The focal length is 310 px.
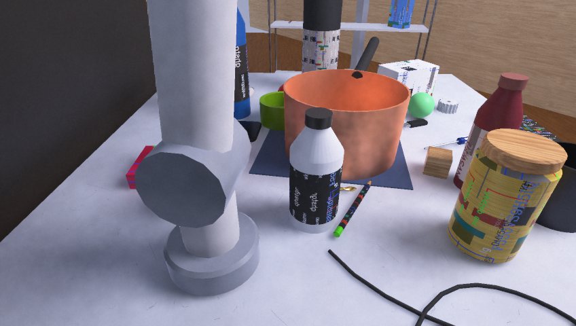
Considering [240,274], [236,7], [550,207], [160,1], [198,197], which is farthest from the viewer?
[550,207]

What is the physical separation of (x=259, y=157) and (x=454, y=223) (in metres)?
0.31

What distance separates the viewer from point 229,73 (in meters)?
0.23

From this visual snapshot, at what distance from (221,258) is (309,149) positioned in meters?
0.14

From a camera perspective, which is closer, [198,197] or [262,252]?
[198,197]

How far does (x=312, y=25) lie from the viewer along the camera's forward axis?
709 millimetres

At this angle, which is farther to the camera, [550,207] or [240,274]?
[550,207]

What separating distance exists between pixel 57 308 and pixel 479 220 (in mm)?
437

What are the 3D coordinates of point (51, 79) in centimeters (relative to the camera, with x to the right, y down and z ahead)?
(-40.1, -14.1, 53.5)

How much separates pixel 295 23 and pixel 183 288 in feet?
5.69

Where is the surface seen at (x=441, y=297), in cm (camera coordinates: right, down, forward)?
(15.5, 13.5, 31.6)

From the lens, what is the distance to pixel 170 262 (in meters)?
0.31

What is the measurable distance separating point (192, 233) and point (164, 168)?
0.276 ft

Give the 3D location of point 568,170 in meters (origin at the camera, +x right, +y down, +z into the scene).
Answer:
(0.325, 0.008, 0.364)

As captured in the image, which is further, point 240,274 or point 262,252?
point 262,252

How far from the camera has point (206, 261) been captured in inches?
12.31

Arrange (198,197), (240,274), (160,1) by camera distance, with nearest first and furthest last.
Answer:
1. (160,1)
2. (198,197)
3. (240,274)

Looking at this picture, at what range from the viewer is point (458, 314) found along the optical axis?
11.95 inches

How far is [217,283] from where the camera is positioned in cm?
30.8

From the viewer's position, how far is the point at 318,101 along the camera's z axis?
24.14 inches

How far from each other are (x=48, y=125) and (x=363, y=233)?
53.6 centimetres

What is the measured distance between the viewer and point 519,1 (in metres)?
2.20

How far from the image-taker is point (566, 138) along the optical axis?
1.90 metres
